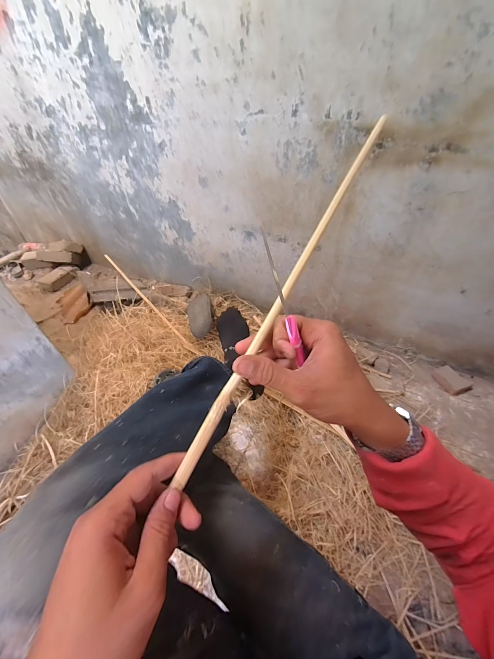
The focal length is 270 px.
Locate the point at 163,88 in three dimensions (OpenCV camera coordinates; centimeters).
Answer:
(-27.7, -80.0, 91.2)

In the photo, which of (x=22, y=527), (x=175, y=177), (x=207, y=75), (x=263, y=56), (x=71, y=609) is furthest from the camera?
(x=175, y=177)

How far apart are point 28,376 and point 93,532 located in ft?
2.936

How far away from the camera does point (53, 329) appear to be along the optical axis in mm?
1339

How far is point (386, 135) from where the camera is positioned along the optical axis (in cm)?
74.2

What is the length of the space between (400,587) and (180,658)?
0.647 m

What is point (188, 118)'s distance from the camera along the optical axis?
938mm

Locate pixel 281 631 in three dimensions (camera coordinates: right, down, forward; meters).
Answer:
(0.046, 0.393, 0.358)

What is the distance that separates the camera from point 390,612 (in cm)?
63.1

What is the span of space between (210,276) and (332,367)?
3.907 ft

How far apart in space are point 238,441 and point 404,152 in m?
0.988

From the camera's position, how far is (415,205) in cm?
80.6

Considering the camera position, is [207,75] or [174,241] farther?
[174,241]

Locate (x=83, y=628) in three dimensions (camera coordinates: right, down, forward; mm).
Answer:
(-91, 167, 153)

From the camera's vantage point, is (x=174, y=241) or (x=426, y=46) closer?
(x=426, y=46)

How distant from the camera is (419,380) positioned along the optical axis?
1060mm

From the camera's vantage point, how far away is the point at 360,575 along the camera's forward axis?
26.27 inches

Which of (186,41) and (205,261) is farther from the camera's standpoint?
(205,261)

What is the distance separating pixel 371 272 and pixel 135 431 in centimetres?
95.0

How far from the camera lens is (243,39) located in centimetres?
74.7

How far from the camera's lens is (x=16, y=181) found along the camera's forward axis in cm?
153.3

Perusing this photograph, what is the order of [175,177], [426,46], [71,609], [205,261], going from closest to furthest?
[71,609]
[426,46]
[175,177]
[205,261]

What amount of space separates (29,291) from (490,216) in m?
2.055
